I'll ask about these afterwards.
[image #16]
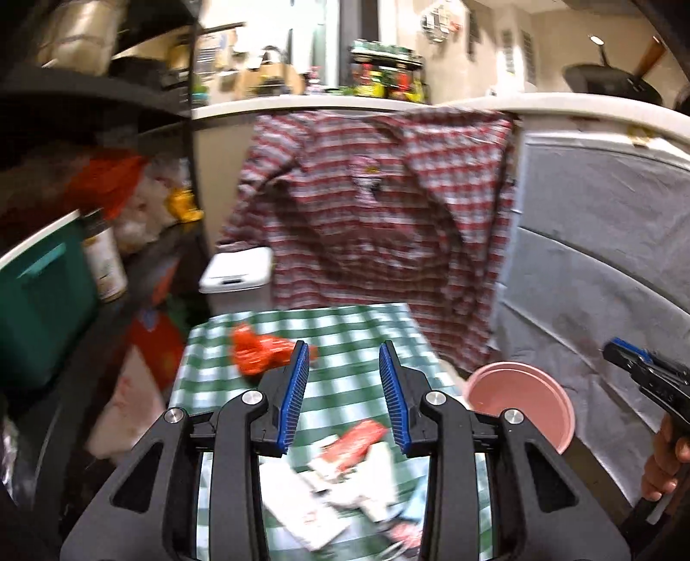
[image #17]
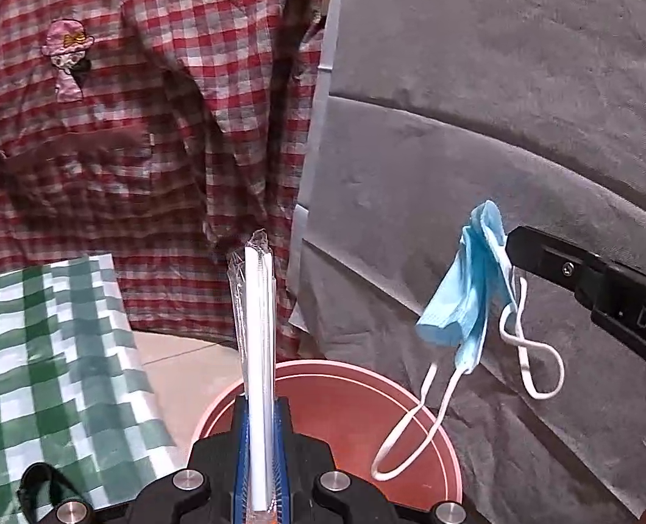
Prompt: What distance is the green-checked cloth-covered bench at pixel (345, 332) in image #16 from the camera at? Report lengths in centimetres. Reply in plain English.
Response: Somewhere near 52.1 cm.

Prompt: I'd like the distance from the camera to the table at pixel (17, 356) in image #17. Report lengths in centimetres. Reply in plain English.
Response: Somewhere near 25.1 cm.

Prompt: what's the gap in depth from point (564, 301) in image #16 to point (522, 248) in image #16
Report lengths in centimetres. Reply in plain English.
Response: By about 11.1 cm.

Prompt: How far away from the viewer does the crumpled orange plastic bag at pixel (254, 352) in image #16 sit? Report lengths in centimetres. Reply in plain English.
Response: About 38.7 cm from the camera.

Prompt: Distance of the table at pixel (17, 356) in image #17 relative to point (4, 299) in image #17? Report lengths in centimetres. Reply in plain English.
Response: About 10.4 cm.

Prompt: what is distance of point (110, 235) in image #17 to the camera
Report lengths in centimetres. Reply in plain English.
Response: Depth: 63.0 cm.

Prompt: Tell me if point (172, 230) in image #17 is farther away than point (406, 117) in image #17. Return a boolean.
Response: True

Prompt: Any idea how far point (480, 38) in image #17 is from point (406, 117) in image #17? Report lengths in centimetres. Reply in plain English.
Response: Somewhere around 11.4 cm.

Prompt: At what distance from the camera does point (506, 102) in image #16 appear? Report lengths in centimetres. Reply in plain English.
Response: It's roughly 43.4 cm from the lens.

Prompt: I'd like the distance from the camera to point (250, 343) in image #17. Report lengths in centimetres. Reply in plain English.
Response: I'd say 11.7 cm.

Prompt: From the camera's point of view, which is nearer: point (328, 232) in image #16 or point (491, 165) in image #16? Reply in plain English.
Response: Point (491, 165) in image #16.

